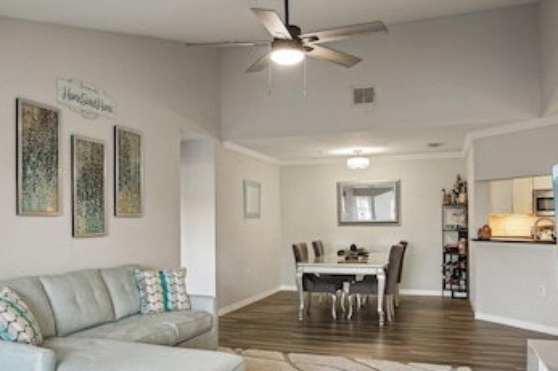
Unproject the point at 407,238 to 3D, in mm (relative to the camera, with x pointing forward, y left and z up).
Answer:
(9338, -2187, -927)

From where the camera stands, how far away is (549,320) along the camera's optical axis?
592 centimetres

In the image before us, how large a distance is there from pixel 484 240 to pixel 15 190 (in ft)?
17.6

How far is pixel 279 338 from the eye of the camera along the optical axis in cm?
563

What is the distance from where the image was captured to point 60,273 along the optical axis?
13.0 ft

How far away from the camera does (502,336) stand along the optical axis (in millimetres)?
5773

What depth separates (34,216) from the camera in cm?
384

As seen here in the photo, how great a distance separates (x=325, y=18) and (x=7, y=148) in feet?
10.3

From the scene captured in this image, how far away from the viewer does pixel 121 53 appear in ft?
16.4

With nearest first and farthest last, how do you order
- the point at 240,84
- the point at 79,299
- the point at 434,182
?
the point at 79,299, the point at 240,84, the point at 434,182

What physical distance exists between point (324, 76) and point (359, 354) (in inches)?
133

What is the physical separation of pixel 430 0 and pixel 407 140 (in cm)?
255

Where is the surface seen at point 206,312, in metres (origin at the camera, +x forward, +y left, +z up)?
(4.51, 0.63, -1.10)

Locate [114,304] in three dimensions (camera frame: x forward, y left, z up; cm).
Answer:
(414, 132, -96)

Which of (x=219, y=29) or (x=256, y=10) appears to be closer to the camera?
(x=256, y=10)

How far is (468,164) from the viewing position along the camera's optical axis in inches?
308

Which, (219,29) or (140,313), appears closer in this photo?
(140,313)

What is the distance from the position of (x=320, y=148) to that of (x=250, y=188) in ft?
4.03

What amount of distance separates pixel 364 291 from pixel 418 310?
51.8 inches

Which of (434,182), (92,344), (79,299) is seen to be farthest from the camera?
(434,182)

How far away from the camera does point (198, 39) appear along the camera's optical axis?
5627 mm

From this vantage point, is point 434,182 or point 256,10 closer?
point 256,10

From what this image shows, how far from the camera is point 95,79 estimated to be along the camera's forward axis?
4.63 meters
